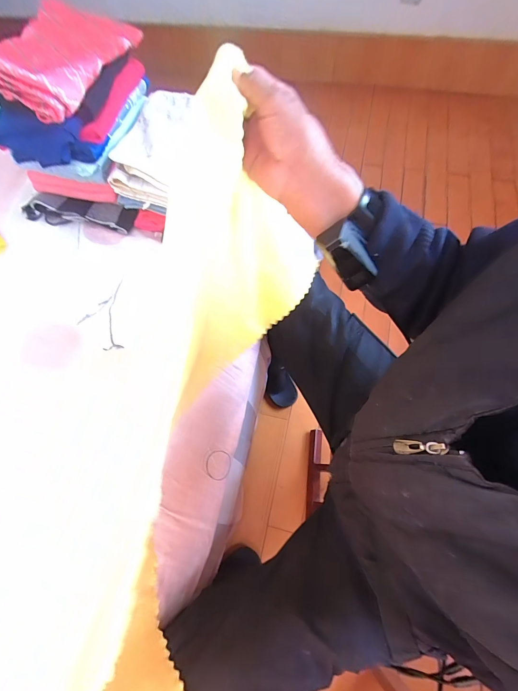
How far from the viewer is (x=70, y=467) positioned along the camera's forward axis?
17.74 inches

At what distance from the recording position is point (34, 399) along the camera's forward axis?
1.598 feet

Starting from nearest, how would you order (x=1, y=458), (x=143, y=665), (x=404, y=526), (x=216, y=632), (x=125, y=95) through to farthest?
(x=404, y=526), (x=143, y=665), (x=216, y=632), (x=1, y=458), (x=125, y=95)

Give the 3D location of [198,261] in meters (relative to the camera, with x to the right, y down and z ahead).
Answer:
(-0.089, -0.118, 0.462)

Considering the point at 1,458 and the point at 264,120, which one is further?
the point at 1,458

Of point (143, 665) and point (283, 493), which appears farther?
point (283, 493)

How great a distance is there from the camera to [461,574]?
17.2 cm

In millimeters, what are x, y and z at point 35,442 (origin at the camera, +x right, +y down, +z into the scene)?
(-342, 151, 457)

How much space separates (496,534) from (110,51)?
2.641 ft

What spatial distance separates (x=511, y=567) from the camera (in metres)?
0.161

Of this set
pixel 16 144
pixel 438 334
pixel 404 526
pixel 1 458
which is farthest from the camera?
pixel 16 144

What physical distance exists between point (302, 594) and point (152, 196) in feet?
2.105

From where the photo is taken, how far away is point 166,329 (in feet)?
1.652

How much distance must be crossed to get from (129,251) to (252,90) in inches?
15.33

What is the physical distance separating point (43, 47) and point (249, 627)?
88.5cm

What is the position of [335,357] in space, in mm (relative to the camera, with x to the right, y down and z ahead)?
(129, 24, 528)

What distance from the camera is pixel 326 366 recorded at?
532mm

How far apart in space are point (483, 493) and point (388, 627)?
28.7 cm

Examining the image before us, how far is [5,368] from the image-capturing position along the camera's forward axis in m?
0.507

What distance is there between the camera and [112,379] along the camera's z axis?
503 mm

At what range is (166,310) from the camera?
0.505 meters

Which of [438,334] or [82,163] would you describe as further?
[82,163]

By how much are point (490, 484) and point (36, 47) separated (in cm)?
81.0
